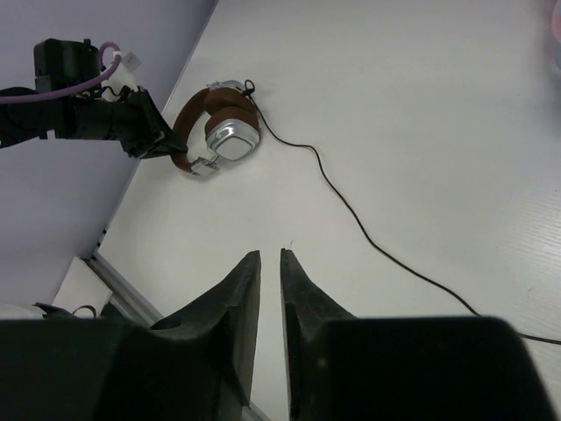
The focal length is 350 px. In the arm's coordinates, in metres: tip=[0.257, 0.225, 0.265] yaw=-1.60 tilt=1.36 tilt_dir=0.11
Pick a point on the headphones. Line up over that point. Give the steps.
Headphones: pixel (232, 124)
Spot straight below the gripper: (418, 321)
Error right in the picture ≈ -0.182 m
Error up in the picture ≈ 0.269 m
Picture right, in the arm's axes = (cos(yaw), sin(yaw)) = (cos(-1.60), sin(-1.60)) = (-0.029, -1.000)
Picture up, in the arm's axes = (-sin(yaw), cos(yaw)) = (1.000, -0.029)
Move = error right × picture right + error up × picture up = -0.182 × (-0.029, -1.000) + 0.269 × (1.000, -0.029) = (0.274, 0.174) m
Goal = tip + move = (0.257, 0.225) + (0.274, 0.174) = (0.531, 0.399) m
Length of the move = √(0.274² + 0.174²) = 0.325 m
Lined up to begin with (within 0.02 m)? 0.325 ≥ 0.02, so no
